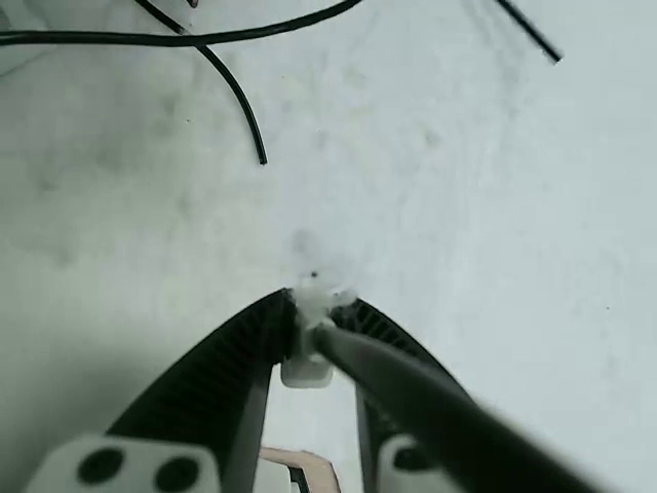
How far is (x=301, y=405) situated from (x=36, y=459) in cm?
13.2

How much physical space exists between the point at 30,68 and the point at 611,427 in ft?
1.197

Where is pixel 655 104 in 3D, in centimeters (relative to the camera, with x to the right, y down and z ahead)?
(19.6, -8.0, 27.4)

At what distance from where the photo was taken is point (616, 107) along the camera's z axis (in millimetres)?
271

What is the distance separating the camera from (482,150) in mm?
261

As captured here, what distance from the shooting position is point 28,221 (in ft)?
0.755

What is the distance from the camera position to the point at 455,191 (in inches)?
10.16

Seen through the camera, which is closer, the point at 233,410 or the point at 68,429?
the point at 233,410

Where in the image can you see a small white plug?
(309, 369)

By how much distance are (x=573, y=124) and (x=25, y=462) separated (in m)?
0.339

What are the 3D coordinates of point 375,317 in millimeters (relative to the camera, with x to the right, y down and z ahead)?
(14, 20, 120)

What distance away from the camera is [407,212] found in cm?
25.5

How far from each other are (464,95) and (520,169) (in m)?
0.053

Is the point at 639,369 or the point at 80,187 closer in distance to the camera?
the point at 80,187

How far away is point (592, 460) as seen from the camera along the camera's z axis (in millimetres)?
262

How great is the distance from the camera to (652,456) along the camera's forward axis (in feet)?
0.873

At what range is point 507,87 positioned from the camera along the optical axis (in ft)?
0.864

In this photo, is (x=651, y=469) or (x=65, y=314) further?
(x=651, y=469)
